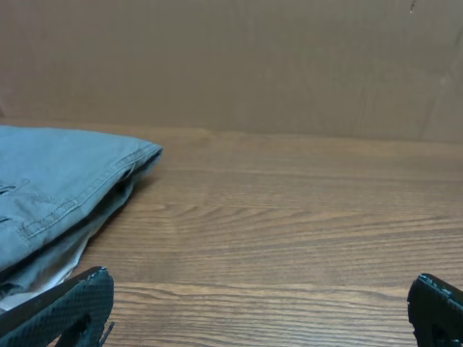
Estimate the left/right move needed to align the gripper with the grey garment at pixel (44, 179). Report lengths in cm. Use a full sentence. To be in line with the grey garment at pixel (44, 179), the fingertips should slide 21 cm left.
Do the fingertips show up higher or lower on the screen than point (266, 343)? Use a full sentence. The fingertips are higher in the image.
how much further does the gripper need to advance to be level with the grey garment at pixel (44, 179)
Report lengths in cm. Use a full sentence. Along where the gripper points, the separation between its tips and the grey garment at pixel (44, 179) is 20 cm.
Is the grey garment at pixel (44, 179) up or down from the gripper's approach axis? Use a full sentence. To aim directly at the grey garment at pixel (44, 179), the end effector must shift, in its own frame, down.
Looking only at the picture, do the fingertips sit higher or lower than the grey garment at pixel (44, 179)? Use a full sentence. The fingertips are lower in the picture.
